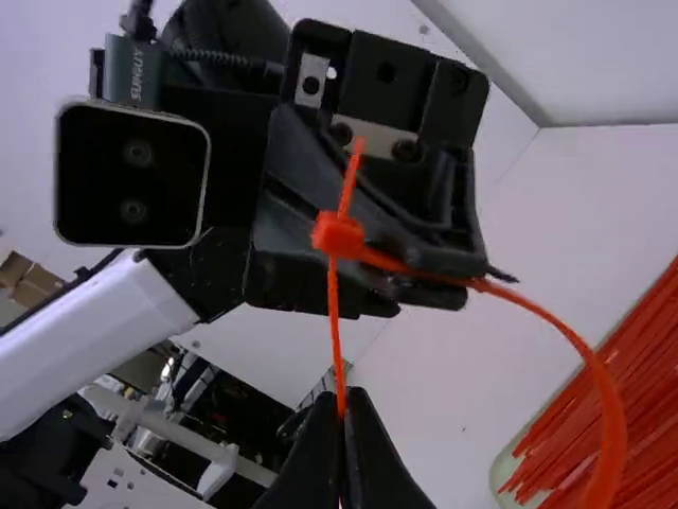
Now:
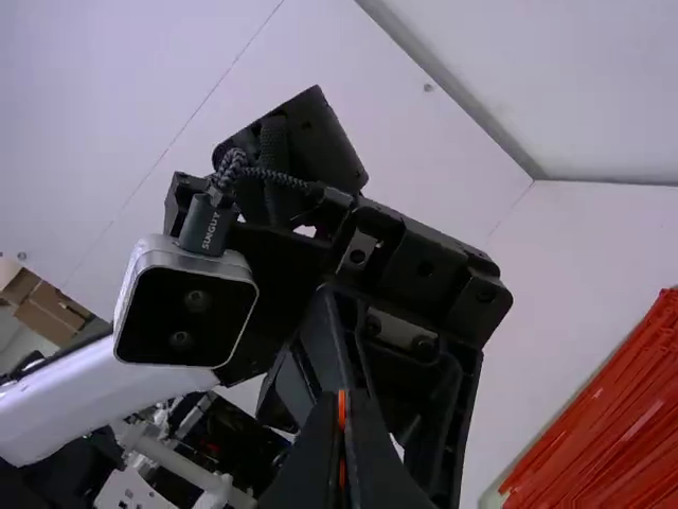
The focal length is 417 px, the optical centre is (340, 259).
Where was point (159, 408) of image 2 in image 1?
[163, 382]
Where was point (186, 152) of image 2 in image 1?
hidden
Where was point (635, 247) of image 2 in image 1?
[653, 193]
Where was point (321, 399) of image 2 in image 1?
on the gripper
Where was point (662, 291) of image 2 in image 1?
out of view
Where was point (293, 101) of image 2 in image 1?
moved
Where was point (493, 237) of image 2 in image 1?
[496, 192]
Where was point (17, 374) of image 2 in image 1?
moved
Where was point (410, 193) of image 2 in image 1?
hidden
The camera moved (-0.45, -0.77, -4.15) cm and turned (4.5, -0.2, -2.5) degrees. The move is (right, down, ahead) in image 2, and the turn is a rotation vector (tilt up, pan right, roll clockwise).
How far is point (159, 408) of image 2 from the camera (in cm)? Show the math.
In image 1: (163, 382)
Lens distortion: small
Corrected for the turn = (163, 382) rotated by (-4.5, 0.2, 2.5) degrees = (154, 410)
Shift in x = 154 - 159 = -5 px, too small to triangulate
Depth by eye ~ 184.0 cm
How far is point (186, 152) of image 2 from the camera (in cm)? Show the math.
In image 1: hidden, so can't triangulate
Depth by eye ~ 76.1 cm
